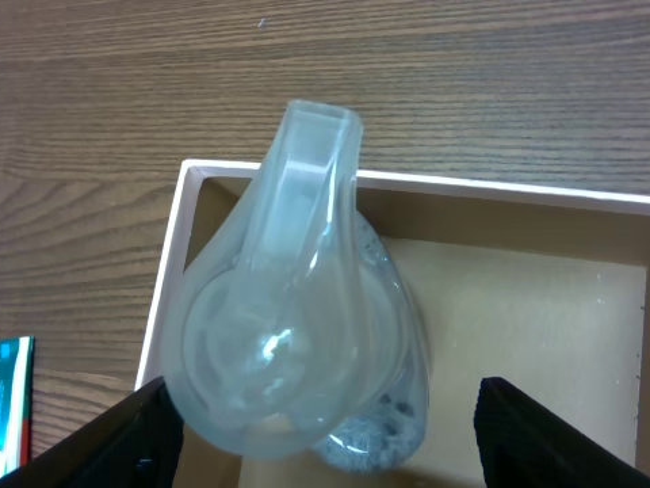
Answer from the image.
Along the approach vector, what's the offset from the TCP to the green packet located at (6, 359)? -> 14.1 cm.
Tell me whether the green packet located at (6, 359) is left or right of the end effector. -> Left.
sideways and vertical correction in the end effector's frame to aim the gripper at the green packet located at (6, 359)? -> Left 19.6 cm, down 10.6 cm.
